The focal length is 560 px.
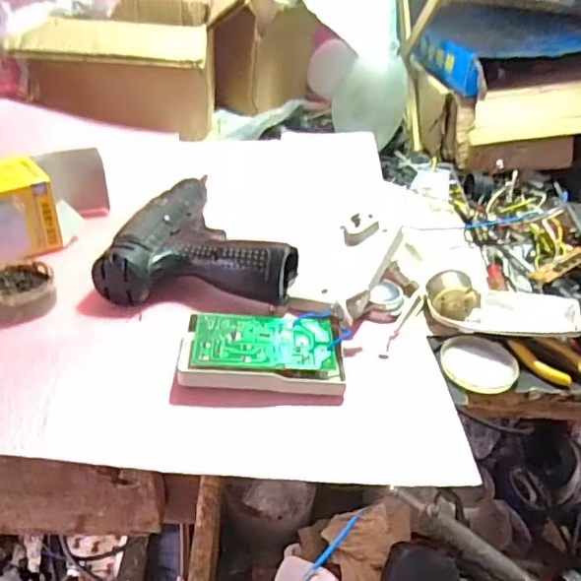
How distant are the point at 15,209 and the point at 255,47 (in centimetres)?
38.1

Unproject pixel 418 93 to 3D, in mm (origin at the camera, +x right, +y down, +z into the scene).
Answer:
(171, -265, 756)

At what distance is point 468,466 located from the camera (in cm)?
34.5

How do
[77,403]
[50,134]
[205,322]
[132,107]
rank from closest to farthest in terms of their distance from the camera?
[77,403] < [205,322] < [50,134] < [132,107]

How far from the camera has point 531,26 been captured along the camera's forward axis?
0.697 m

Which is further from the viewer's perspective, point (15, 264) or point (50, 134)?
point (50, 134)

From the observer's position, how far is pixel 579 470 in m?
0.520

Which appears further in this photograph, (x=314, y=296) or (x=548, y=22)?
(x=548, y=22)

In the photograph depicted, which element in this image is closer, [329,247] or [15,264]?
[15,264]

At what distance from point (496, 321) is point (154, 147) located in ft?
1.332

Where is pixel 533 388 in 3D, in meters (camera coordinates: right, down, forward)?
(0.177, 0.071, 0.410)

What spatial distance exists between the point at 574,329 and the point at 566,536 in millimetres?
191

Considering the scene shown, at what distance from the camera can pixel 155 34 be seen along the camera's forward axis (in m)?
0.604

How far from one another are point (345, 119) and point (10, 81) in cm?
38.1

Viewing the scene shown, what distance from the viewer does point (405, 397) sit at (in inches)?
15.42

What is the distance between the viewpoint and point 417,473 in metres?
0.346

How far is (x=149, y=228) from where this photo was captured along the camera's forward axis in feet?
1.506

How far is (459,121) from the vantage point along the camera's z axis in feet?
2.111

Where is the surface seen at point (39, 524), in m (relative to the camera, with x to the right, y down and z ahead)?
(-0.220, 0.205, 0.495)

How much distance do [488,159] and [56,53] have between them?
486 mm

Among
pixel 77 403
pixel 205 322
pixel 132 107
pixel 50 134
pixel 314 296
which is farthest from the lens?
pixel 132 107

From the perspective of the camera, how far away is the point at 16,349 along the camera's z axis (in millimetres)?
392

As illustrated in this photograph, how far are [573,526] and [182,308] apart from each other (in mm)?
402
